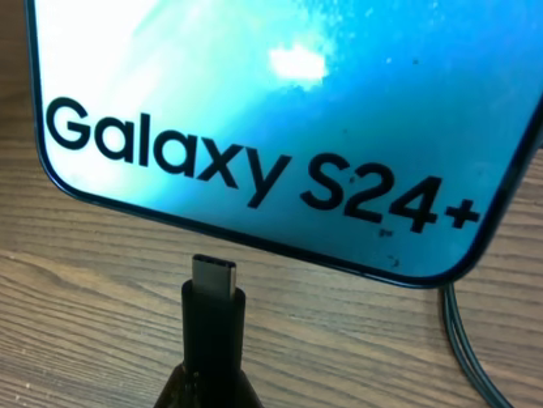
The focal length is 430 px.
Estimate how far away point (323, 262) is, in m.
0.066
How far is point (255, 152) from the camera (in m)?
0.061
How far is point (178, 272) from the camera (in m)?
0.286
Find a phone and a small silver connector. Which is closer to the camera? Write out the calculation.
Phone: at (316, 130), depth ≈ 5.8 cm
Small silver connector: at (214, 272), depth ≈ 8.0 cm
Compare the depths: 5.8 < 8.0
Closer: phone
